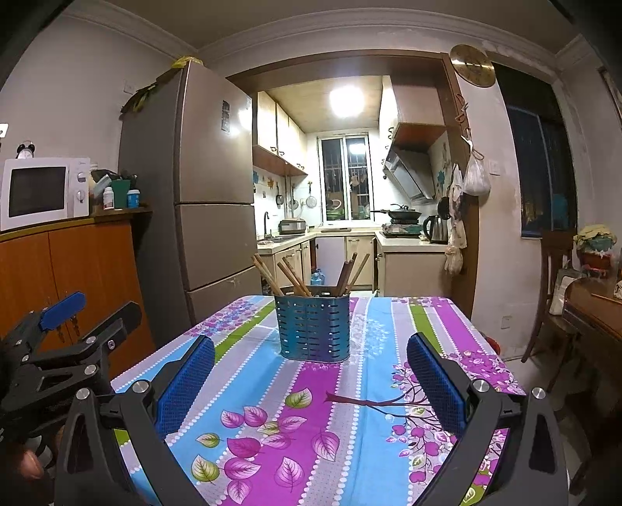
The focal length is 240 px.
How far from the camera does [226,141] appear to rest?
3.324 feet

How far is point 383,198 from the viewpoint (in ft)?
10.68

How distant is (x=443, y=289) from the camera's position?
1.51m

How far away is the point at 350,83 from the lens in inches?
71.12

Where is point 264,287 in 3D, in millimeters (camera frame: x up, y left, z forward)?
(-161, 340, 1778)

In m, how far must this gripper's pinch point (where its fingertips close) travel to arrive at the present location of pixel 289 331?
0.34

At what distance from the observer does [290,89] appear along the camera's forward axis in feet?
6.22

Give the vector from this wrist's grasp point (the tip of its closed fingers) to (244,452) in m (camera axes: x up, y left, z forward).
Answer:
(-0.205, 0.086, 0.102)

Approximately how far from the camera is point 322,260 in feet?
10.37

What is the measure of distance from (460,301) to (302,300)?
4.584 feet

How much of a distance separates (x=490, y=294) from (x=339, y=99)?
93.38 inches

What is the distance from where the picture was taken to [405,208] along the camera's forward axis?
2.22 meters

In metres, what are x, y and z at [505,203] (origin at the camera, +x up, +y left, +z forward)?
(0.373, -1.181, 1.051)

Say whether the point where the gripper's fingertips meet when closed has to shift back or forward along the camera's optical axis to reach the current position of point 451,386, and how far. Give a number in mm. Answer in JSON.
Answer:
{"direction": "back", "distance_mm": 58}

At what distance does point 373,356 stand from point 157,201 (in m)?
0.99

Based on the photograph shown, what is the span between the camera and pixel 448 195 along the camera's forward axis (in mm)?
1270

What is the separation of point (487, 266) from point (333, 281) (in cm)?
219.7

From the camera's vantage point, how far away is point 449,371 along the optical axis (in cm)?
7.7

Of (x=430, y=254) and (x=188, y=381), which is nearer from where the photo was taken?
(x=188, y=381)

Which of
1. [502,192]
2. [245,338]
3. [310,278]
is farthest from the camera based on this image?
[310,278]

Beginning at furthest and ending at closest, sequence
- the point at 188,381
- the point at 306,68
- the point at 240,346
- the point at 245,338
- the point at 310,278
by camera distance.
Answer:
1. the point at 310,278
2. the point at 306,68
3. the point at 245,338
4. the point at 240,346
5. the point at 188,381

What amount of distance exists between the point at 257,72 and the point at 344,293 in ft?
5.45

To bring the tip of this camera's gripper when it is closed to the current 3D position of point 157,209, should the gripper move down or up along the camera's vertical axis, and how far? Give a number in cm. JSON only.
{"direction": "up", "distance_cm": 27.6}

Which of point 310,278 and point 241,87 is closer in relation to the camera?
point 241,87

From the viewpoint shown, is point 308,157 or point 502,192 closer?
point 502,192

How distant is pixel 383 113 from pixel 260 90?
4.401ft

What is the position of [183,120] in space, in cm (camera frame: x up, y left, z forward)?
(58.5, 50.8, 73.6)
